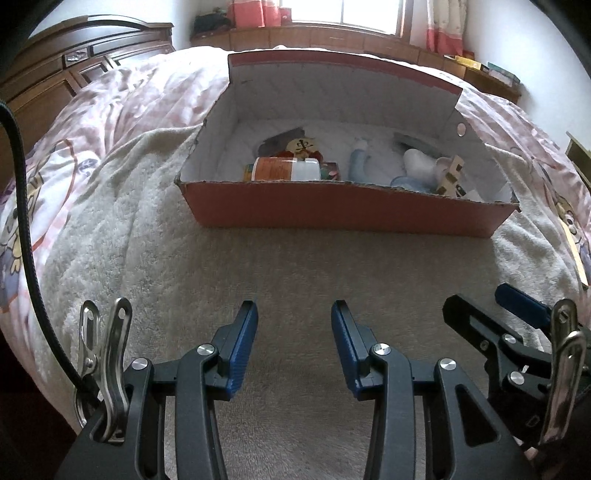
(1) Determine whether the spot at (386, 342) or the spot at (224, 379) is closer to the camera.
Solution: spot at (224, 379)
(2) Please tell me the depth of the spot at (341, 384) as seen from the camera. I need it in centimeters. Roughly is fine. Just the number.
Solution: 11
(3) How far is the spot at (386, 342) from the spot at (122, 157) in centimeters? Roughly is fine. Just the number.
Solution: 35
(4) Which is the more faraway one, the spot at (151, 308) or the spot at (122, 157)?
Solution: spot at (122, 157)
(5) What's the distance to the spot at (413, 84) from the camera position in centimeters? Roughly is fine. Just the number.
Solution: 18
